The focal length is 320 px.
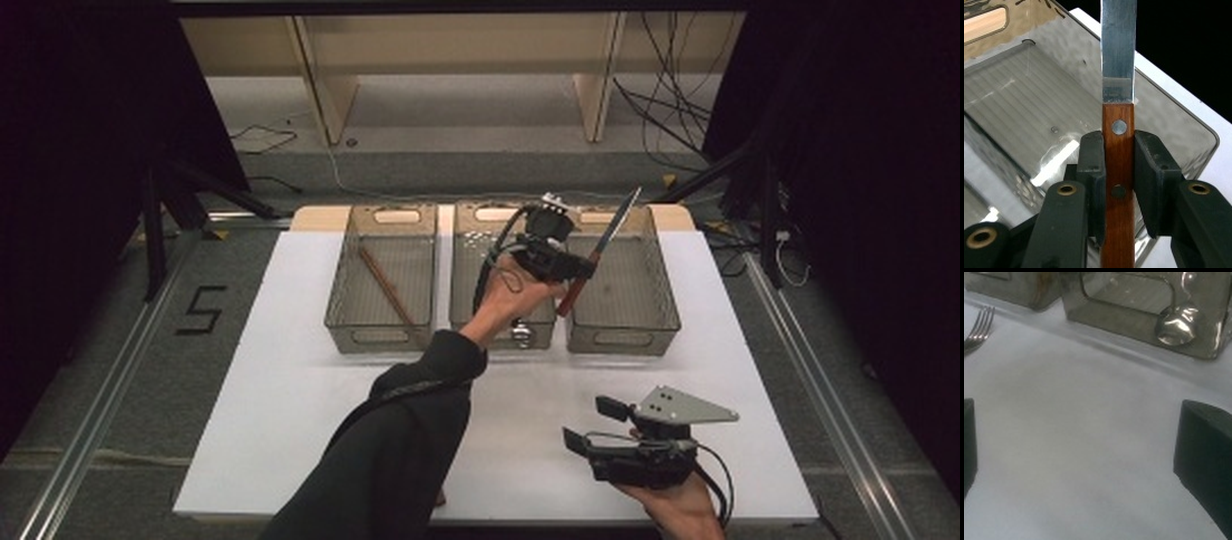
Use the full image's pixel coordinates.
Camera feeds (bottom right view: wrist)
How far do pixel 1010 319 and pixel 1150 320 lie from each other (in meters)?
0.16

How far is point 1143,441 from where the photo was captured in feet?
0.70

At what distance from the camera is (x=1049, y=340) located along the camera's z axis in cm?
29.9

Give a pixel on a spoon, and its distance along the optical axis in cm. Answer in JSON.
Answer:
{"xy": [1178, 325], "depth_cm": 24.5}

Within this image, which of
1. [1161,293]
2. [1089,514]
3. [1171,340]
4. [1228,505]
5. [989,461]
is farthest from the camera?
[1171,340]

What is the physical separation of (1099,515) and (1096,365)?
0.13 metres

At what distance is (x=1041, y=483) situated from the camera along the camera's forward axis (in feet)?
0.65

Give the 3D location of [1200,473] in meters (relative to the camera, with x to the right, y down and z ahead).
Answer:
(0.028, 0.019, 0.095)

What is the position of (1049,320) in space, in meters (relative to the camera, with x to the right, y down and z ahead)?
(-0.050, -0.087, 0.322)

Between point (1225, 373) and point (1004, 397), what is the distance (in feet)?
0.55

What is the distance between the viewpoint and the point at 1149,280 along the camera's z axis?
0.24 meters

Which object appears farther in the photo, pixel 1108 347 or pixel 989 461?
pixel 1108 347

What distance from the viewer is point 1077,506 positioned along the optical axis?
0.18 m

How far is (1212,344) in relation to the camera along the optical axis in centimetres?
24.4

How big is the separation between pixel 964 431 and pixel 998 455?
0.14 metres

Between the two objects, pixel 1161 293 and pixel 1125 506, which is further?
pixel 1161 293

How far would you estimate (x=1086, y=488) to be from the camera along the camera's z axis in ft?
0.63

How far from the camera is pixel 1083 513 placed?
0.18 m
